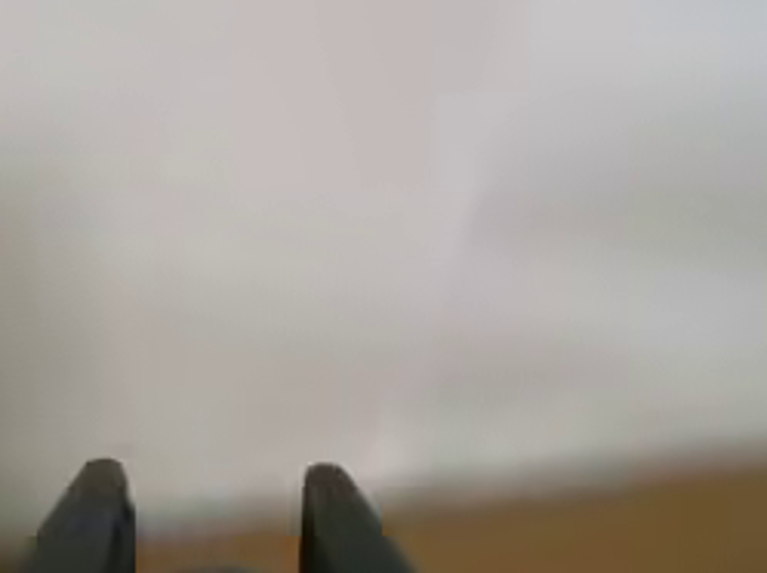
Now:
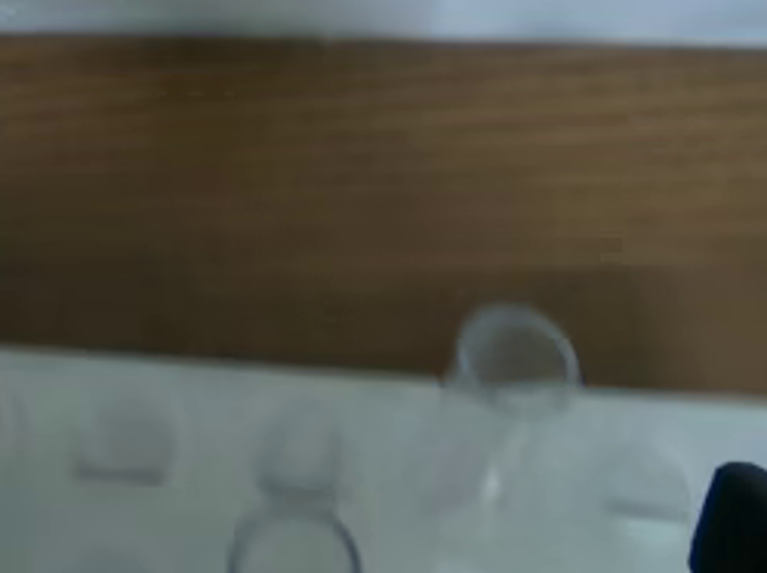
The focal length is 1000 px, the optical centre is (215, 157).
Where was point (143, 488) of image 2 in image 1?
out of view
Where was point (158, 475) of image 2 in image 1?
out of view
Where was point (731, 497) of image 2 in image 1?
on the gripper
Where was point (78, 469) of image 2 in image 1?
out of view
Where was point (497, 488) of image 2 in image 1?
out of view
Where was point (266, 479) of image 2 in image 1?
out of view
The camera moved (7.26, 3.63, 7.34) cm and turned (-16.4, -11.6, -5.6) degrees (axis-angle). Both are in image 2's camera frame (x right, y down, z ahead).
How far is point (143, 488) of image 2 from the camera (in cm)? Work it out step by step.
Match in image 1: out of view, so can't triangulate
Depth by eye ≈ 17.1 cm
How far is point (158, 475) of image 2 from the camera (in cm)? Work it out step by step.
Match in image 1: out of view, so can't triangulate
Depth by eye ≈ 17.2 cm
